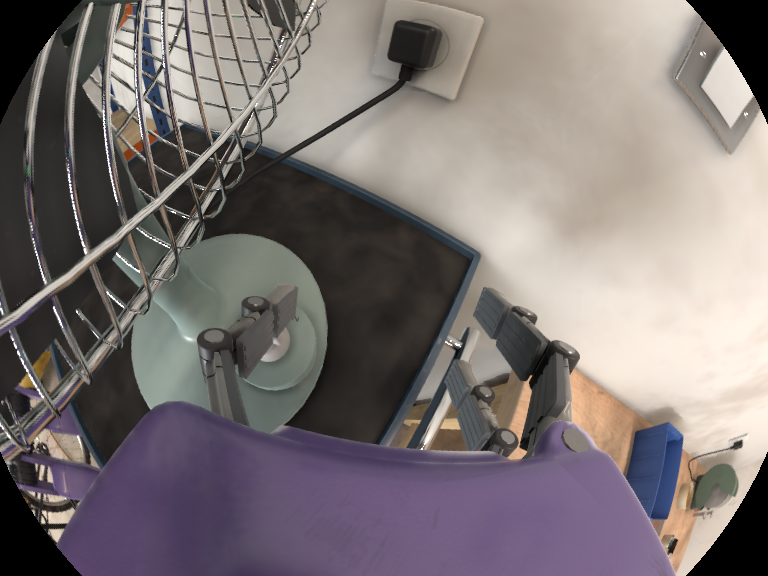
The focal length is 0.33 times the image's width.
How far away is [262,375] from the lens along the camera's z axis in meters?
0.155

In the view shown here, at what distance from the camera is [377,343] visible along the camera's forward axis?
221mm

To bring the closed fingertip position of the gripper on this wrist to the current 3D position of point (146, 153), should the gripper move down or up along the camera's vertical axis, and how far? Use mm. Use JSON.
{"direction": "up", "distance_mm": 51}

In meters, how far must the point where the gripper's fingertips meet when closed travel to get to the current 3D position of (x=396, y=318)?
0.092

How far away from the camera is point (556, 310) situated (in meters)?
0.282

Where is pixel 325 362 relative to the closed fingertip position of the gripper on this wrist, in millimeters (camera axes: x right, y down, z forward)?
(-49, 40, 59)

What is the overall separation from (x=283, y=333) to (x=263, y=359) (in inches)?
1.05

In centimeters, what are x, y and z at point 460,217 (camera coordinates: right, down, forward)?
(8.7, -8.0, 26.9)

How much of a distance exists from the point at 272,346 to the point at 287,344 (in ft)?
0.045

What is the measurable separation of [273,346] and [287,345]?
0.044 feet

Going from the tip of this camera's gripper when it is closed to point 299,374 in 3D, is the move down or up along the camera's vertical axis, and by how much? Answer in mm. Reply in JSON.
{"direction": "down", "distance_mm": 37}

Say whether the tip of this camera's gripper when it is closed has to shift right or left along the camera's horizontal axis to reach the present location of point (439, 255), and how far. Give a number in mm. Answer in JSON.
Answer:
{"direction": "right", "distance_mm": 65}

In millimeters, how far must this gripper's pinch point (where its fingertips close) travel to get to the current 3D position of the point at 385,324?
87

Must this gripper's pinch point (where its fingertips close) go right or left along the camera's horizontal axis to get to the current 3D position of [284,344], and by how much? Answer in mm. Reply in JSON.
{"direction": "left", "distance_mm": 67}

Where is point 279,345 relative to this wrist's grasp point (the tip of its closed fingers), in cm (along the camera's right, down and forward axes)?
(-6.8, 1.4, 0.9)

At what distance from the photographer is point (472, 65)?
14.0 cm

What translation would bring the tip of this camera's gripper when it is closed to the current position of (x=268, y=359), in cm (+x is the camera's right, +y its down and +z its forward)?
(-7.8, 2.5, 1.0)

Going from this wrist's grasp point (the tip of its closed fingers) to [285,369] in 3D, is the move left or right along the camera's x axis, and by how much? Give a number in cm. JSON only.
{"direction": "left", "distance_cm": 6.8}

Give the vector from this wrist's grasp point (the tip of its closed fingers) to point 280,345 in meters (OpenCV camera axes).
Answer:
(-0.068, 0.015, 0.009)

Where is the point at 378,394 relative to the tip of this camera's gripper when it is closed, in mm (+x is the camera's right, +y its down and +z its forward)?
(-4, 66, 53)
